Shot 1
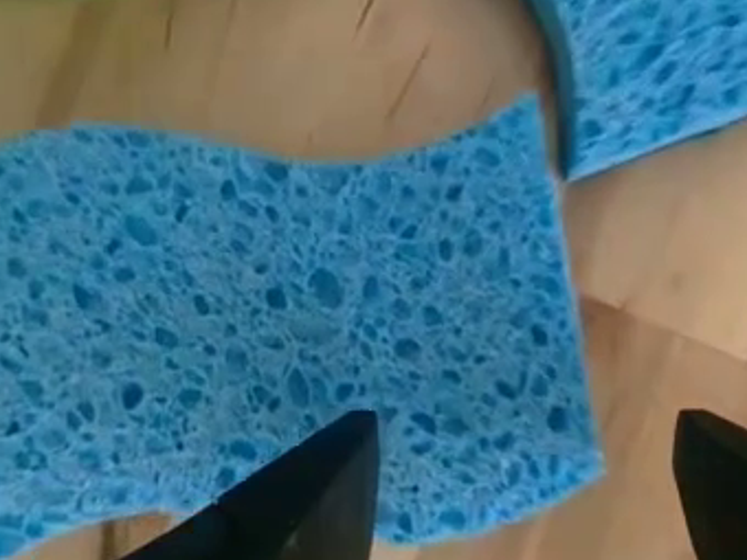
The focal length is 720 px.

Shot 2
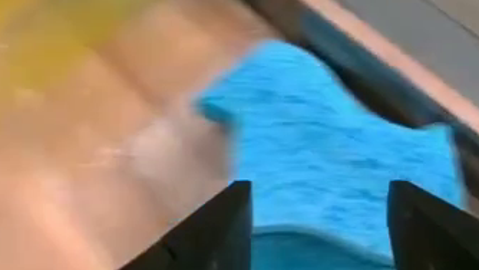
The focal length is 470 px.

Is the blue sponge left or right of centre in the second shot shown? Right.
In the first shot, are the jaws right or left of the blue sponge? Right.
